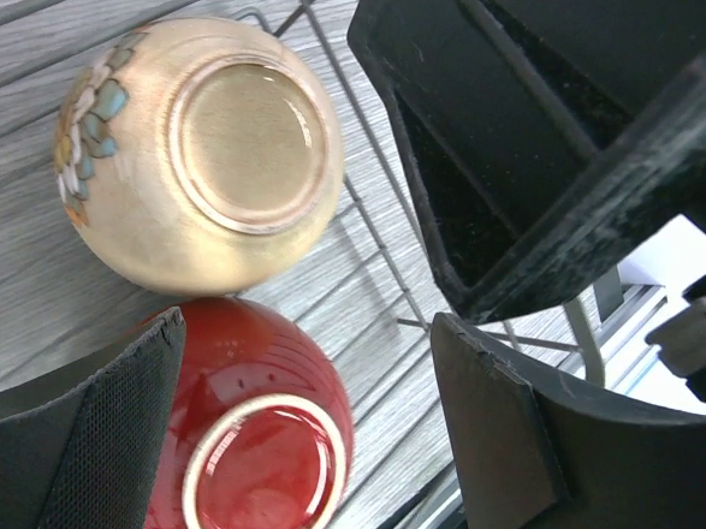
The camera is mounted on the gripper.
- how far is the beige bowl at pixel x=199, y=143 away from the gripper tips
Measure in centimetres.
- approx. 6.7 cm
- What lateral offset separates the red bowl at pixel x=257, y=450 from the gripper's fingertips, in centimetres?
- 1.8 cm left
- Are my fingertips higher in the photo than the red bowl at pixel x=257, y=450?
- yes
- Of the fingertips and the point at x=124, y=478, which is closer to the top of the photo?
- the fingertips
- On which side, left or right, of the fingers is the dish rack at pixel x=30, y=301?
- left
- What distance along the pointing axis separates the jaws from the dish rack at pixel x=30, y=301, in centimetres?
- approx. 3.4 cm
